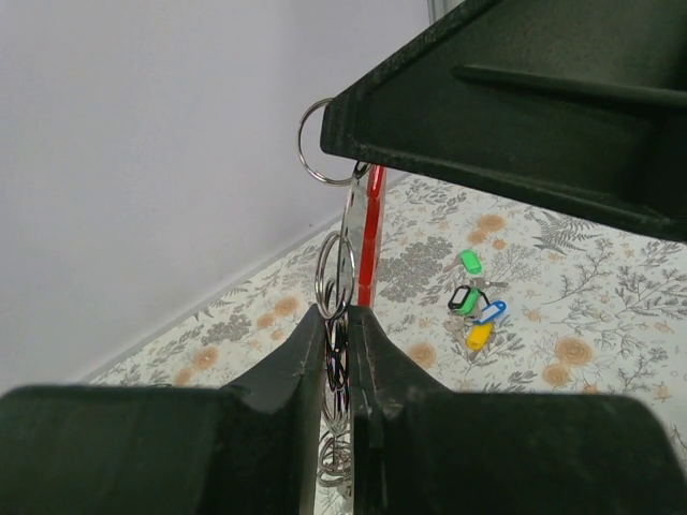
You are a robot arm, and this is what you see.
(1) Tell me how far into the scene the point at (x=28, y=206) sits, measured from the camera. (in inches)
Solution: 21.2
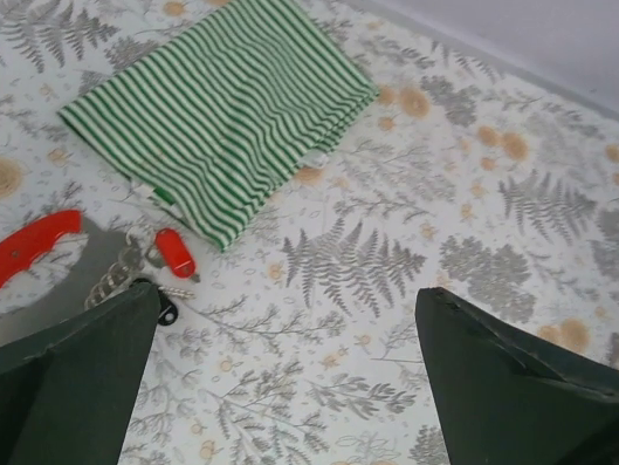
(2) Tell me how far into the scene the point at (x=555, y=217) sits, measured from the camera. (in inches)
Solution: 22.4
